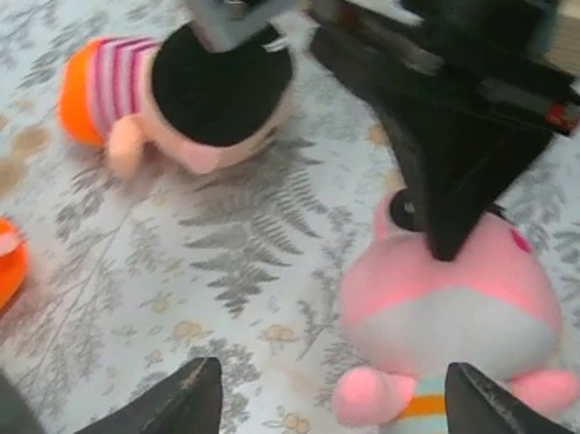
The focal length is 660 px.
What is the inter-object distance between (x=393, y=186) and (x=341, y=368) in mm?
148

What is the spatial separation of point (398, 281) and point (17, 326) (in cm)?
27.0

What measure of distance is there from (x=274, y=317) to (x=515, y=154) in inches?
8.05

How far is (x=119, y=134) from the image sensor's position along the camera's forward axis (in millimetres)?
463

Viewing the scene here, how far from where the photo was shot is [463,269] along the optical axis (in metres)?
0.308

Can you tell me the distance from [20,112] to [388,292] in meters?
0.379

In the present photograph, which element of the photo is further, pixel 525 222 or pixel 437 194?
pixel 525 222

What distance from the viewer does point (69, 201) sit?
0.498 meters

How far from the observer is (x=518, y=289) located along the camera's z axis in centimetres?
30.7

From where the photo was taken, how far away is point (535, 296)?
31.2 centimetres

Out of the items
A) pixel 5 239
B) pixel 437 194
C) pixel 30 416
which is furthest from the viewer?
pixel 5 239

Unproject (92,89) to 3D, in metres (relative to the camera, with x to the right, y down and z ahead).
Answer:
(-0.132, -0.085, 0.467)

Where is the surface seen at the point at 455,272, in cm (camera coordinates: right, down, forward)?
(7.9, 2.7, 30.7)

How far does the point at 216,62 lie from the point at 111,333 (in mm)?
189

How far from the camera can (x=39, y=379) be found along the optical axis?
1.367 ft

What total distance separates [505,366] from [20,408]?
281 millimetres

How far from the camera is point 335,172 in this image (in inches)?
19.45

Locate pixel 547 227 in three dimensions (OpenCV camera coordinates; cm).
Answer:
(18.1, 0.7, 45.2)

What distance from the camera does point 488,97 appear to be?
0.244 metres

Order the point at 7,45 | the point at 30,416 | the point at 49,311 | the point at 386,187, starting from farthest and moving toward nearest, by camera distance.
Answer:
the point at 7,45 → the point at 386,187 → the point at 49,311 → the point at 30,416

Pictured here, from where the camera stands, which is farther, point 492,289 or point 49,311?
point 49,311

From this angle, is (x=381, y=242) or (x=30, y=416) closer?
(x=381, y=242)

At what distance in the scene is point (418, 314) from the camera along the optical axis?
30.2 centimetres
